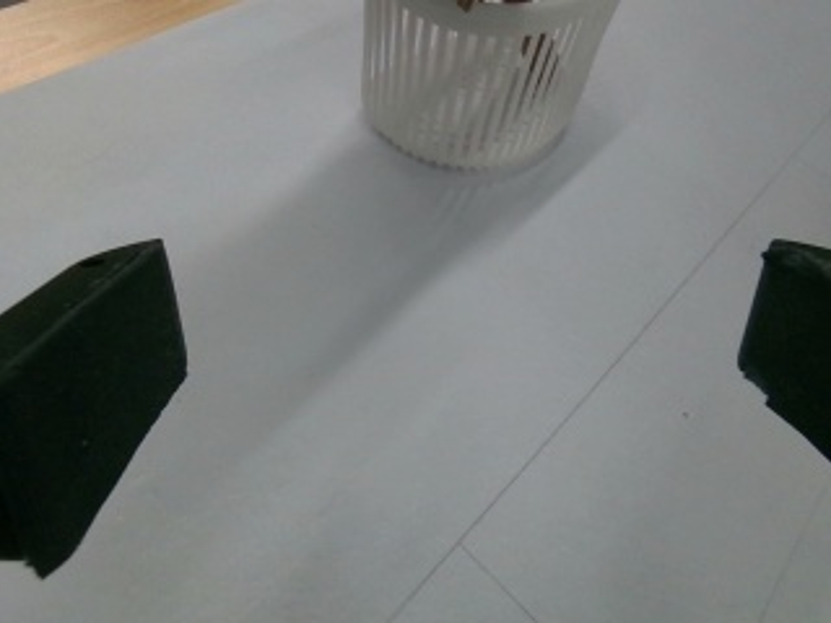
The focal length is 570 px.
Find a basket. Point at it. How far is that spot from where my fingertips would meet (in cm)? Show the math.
Where the fingertips would meet: pixel (451, 287), depth ≈ 10.8 cm
Basket: pixel (481, 79), depth ≈ 23.8 cm
Forward = object depth − fingertip depth = 23.8 − 10.8 = 13.0 cm
Right of the fingertips ≈ 1.9 cm
Down from the fingertips ≈ -9.4 cm
Straight-line distance = √(forward² + right² + down²) = √(13.0² + 1.9² + (-9.4)²) = 16.2 cm
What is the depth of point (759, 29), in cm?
40.5
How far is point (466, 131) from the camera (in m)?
0.264
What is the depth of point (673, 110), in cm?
34.0
